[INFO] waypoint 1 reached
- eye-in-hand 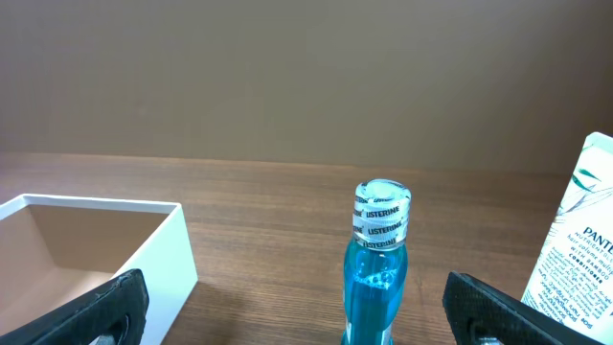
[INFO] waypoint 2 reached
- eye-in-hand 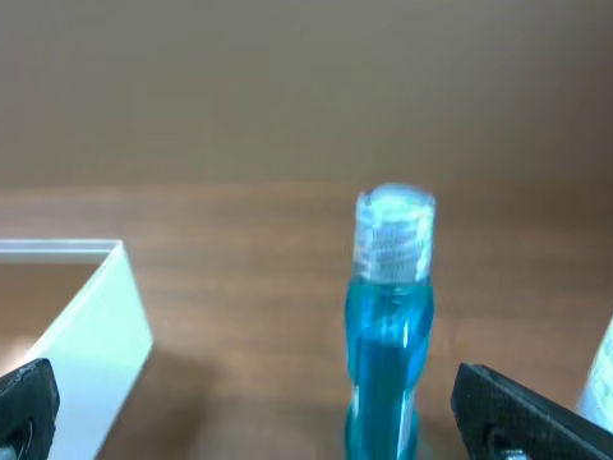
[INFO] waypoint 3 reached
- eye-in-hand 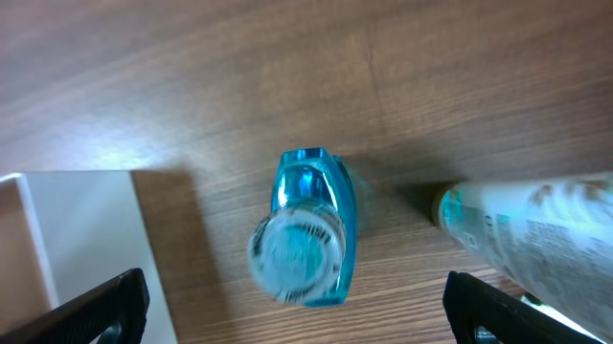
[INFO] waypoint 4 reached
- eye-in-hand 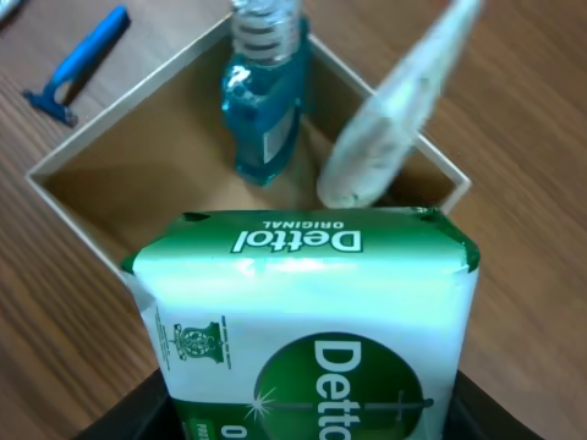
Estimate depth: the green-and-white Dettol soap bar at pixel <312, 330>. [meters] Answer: 0.060
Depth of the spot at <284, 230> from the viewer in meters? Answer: 0.068
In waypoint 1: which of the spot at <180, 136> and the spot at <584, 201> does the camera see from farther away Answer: spot at <180, 136>
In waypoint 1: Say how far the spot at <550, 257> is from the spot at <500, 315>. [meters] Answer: 0.127
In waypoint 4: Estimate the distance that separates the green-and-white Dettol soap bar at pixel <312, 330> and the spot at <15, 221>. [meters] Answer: 0.345
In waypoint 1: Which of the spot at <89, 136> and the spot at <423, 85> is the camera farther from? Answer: spot at <89, 136>
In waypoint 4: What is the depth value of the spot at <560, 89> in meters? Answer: 0.375
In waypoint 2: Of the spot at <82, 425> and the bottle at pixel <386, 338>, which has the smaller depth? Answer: bottle at pixel <386, 338>
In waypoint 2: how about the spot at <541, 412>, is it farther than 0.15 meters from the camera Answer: no
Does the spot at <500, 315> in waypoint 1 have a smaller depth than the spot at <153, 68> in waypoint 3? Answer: yes
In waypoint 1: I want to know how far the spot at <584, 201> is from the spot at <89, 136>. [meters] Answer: 0.823
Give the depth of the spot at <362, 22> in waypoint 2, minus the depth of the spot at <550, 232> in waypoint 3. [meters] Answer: 0.394
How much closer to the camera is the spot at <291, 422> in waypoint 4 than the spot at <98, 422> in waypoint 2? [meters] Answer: 0.191
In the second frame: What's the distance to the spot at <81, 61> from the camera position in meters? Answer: 0.551
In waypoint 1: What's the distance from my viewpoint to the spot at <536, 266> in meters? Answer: 0.172
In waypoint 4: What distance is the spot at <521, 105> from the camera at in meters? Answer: 0.369
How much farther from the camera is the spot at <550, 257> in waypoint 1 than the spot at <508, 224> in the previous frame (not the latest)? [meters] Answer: 0.028
